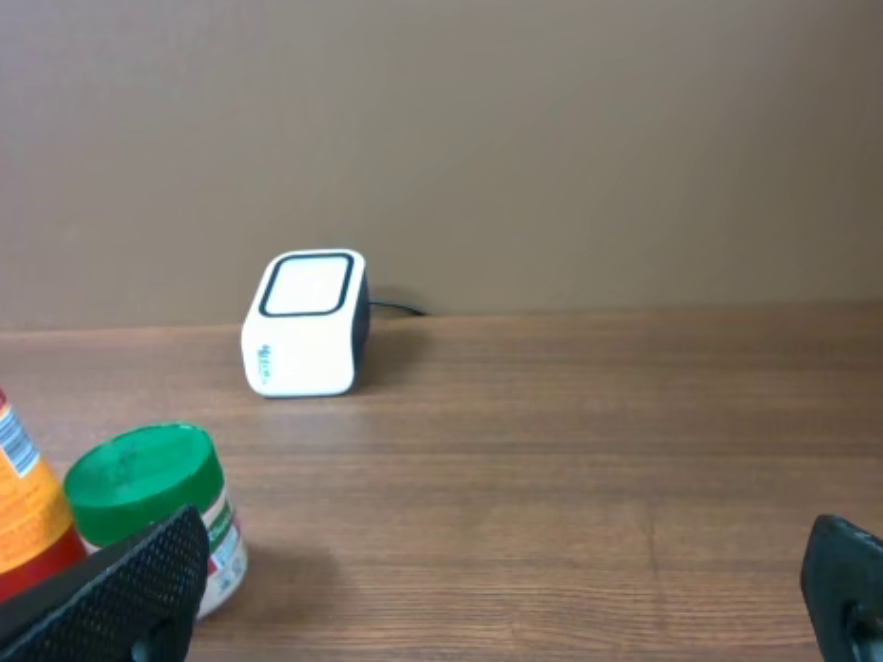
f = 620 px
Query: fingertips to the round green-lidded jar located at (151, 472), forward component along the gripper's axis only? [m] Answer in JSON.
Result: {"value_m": 0.159}
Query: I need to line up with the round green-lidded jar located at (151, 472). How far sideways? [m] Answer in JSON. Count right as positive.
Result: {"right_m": -0.168}
